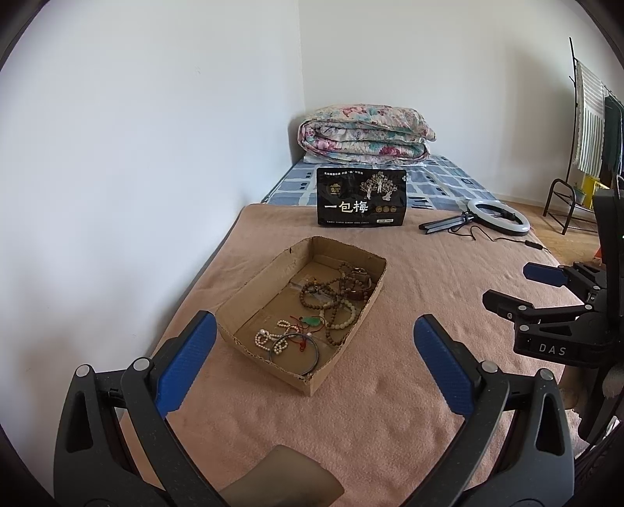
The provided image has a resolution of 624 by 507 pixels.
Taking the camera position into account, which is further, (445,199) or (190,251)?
(445,199)

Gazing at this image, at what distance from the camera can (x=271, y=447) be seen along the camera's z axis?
0.685 feet

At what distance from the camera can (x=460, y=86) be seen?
1.209 m

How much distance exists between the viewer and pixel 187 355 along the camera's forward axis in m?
0.082

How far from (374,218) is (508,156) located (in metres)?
1.774

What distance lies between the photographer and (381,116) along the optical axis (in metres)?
1.059

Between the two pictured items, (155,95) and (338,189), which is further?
(338,189)

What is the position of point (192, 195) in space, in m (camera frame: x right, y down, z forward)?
(-0.259, -0.110, 0.463)

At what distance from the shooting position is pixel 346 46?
1.217m

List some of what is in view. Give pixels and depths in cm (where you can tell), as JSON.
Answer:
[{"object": "black snack pouch", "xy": [360, 197], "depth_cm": 59.4}, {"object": "pink blanket", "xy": [408, 389], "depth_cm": 26.2}, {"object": "clothes rack", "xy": [574, 104]}, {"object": "folded floral quilt", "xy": [365, 130], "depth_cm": 113.0}, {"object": "shallow cardboard box", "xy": [249, 296], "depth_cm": 37.0}, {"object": "metal bangle", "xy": [308, 357]}]

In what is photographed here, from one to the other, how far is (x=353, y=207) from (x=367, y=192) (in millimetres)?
53

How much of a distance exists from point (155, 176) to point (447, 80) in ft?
6.069

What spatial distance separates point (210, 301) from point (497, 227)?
0.782 meters

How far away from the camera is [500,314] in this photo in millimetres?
145

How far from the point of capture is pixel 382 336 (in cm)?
34.2

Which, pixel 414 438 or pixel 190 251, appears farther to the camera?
pixel 190 251

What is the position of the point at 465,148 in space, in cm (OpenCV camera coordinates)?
(116.1, -74.9, 145.9)

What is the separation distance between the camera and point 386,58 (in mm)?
1223
